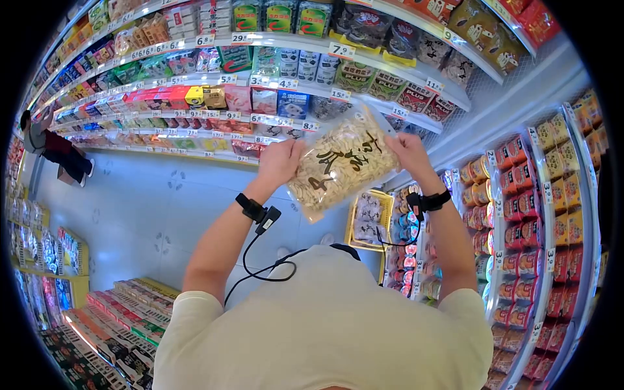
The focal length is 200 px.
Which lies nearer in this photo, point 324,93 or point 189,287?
point 189,287

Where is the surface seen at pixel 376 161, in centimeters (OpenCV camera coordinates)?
(15.0, -8.7, 42.4)

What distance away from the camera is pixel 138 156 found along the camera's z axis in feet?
5.006

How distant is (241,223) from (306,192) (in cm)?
15.7

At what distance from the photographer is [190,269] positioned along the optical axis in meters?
0.312

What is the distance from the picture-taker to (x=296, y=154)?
442 mm

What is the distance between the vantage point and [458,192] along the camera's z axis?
0.977m

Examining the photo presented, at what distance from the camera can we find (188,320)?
21.0 centimetres

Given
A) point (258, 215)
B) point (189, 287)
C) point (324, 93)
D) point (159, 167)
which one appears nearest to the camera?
point (189, 287)

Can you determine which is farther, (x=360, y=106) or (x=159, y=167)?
(x=159, y=167)

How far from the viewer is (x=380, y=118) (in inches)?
17.04

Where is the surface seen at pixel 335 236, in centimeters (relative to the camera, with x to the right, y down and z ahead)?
(22.5, 31.6, 169.7)

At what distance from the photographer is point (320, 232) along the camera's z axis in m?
1.614

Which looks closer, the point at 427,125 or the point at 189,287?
the point at 189,287

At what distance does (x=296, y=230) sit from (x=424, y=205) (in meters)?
1.282

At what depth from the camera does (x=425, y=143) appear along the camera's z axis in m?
1.060

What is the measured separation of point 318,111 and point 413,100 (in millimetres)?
508

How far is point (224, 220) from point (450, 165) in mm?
1310

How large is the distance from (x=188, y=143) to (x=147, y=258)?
3.876 feet

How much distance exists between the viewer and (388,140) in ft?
1.397

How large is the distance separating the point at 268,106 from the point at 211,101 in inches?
13.06

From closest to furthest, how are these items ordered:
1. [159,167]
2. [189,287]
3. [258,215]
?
[189,287]
[258,215]
[159,167]

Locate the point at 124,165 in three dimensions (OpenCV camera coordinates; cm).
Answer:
(-207.4, -39.0, 149.1)
